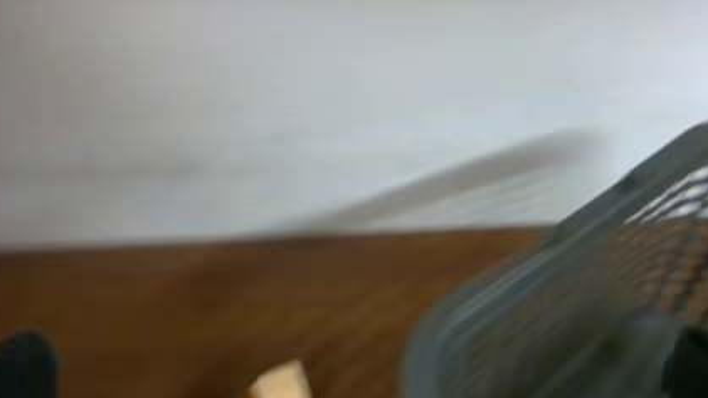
far object the spot at (554, 261) vs the white wall at (276, 84): The white wall at (276, 84).
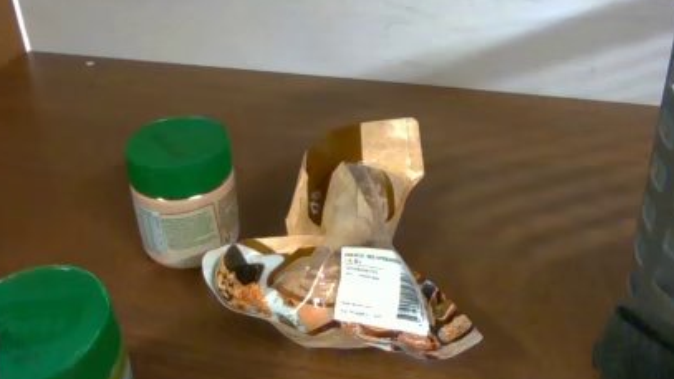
far object the green-lidded jar at (45, 355) vs the crumpled snack bag at (335, 287): The crumpled snack bag.
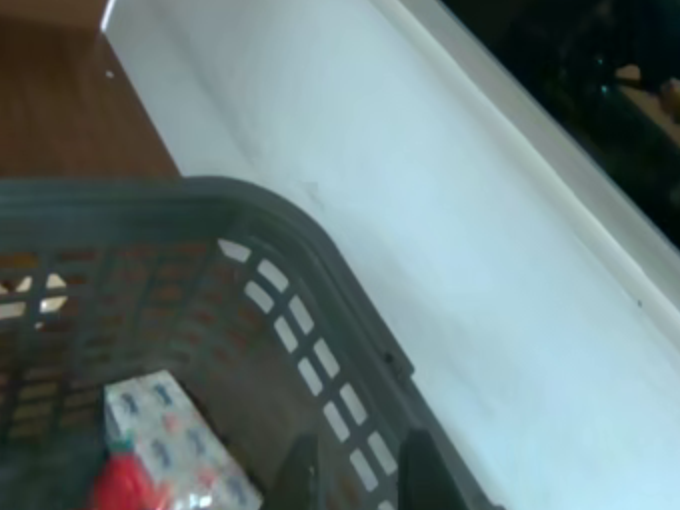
far object the spot at (33, 245) vs the white wall at (403, 229): The white wall at (403, 229).
